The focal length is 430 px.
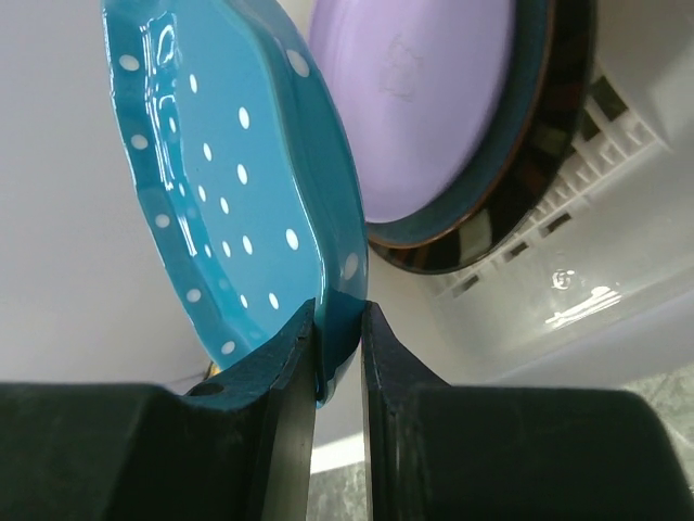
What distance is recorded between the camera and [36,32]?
0.364 m

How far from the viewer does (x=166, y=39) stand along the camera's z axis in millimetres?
188

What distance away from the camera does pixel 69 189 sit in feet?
1.657

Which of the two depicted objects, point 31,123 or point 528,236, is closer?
point 528,236

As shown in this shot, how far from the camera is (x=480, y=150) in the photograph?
0.698 feet

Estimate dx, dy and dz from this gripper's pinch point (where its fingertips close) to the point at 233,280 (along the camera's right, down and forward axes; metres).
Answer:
(-0.058, -0.007, 0.073)

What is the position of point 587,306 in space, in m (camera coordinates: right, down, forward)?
(0.132, 0.028, 0.240)

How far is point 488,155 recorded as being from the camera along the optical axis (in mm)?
209

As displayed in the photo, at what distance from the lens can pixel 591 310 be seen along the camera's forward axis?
0.239 metres

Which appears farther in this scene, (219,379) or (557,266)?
(557,266)

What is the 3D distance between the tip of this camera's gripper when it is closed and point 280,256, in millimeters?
37

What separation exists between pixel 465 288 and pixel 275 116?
9.06 inches

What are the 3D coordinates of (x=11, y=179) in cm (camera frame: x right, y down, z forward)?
(-37.9, -8.7, 46.4)

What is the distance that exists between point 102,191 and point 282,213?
475 millimetres

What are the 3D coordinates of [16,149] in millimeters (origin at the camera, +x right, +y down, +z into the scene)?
(-353, -114, 440)

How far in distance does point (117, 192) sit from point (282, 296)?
46.3 centimetres

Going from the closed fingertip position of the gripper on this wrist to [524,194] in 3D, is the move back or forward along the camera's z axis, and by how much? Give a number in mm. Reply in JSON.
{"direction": "forward", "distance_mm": 56}

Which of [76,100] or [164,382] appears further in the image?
[164,382]

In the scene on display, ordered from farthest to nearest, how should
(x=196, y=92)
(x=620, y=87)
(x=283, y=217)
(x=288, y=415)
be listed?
(x=620, y=87)
(x=196, y=92)
(x=283, y=217)
(x=288, y=415)

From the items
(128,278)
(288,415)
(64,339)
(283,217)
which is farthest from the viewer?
(64,339)

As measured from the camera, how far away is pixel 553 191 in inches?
9.40

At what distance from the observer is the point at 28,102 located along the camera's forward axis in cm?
40.7

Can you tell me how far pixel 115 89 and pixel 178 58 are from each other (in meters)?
0.051

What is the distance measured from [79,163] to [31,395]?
54.9 cm

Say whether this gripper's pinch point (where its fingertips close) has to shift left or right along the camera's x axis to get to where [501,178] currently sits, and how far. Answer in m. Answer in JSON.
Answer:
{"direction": "right", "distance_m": 0.075}

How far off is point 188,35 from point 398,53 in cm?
14.8

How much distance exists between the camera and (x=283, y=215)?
0.156 meters
